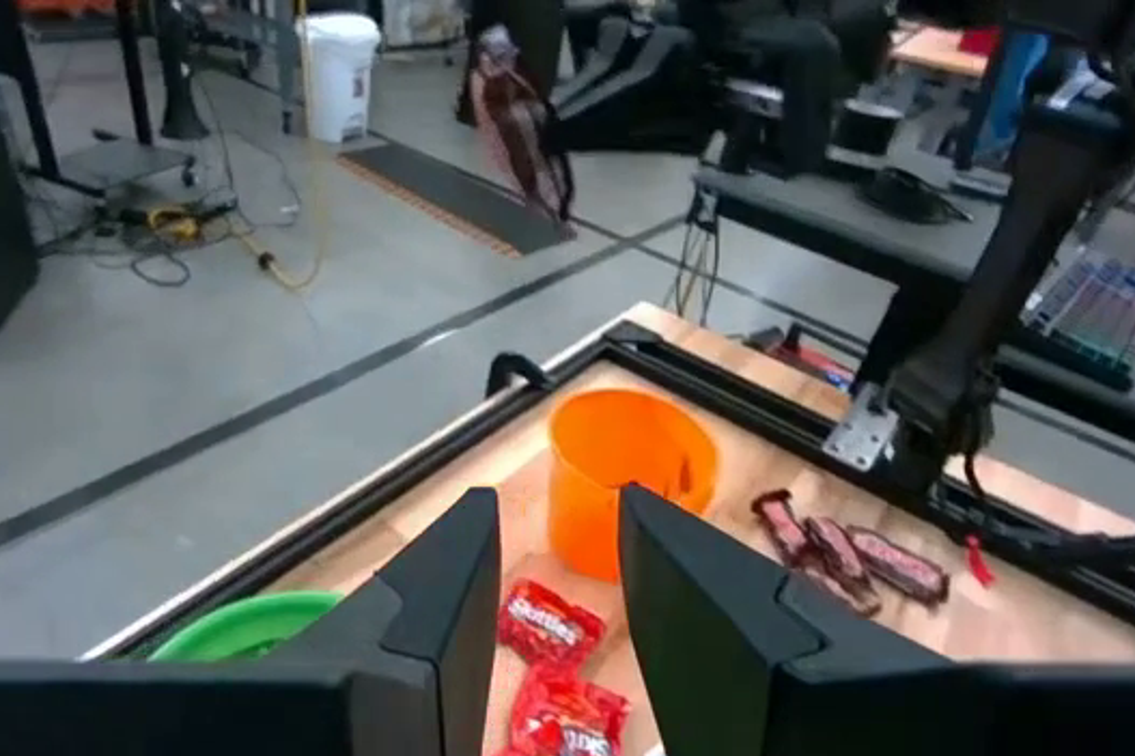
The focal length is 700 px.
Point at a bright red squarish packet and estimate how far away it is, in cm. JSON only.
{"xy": [550, 627], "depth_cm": 54.6}
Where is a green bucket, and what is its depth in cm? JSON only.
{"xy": [240, 632], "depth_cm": 39.2}
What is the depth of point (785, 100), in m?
0.287
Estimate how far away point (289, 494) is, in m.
1.818
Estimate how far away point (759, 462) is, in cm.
76.5
